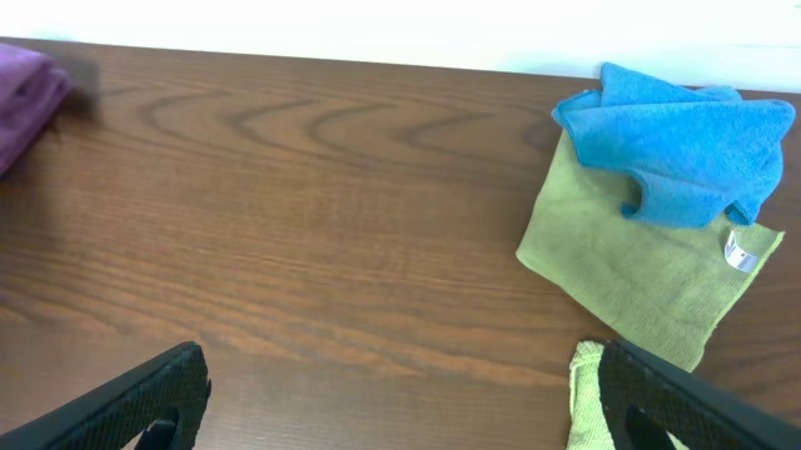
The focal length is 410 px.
> For the next grasp on the small white tag, shift left or shift right?
right
> The gripper must shift which way to line up with the blue cloth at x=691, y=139, left or right?
right
> What is the remaining forward travel for the fingers to reach the blue cloth (cm)?
about 31.6 cm
> Forward distance along the approach axis, fingertips to the small white tag (cm)?
about 25.4 cm
